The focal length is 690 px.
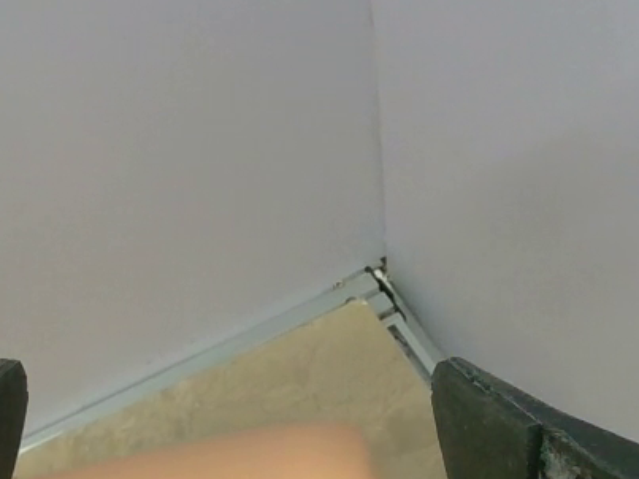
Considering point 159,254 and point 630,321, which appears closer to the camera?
point 630,321

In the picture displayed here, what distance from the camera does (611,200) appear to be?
0.379 metres

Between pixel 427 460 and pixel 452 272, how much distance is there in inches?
6.49

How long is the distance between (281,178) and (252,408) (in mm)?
220

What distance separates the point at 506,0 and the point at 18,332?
0.459 meters

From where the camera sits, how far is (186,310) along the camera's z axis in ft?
2.158

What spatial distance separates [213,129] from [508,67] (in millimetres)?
232

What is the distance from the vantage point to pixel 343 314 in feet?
2.313

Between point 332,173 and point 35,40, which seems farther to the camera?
point 332,173

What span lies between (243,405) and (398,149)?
27.7 centimetres

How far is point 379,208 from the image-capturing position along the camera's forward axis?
2.293 ft

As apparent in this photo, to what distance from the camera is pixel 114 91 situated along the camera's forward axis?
1.591 feet

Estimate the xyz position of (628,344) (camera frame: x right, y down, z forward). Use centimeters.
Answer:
(17.8, 6.2, 41.7)

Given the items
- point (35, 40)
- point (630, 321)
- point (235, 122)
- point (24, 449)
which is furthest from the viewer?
point (24, 449)

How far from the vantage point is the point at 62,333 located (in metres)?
0.600

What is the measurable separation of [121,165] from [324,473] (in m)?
0.297

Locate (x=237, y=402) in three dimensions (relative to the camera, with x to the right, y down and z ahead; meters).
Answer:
(-0.081, 0.158, 0.653)

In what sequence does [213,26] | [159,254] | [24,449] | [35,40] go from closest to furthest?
[35,40]
[213,26]
[159,254]
[24,449]

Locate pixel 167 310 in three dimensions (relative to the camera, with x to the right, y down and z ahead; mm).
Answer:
(-147, 68, 645)

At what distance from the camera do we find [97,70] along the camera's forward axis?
470 millimetres

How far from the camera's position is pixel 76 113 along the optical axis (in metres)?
0.481

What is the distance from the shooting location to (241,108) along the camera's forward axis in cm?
54.7

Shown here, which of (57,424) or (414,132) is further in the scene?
(57,424)
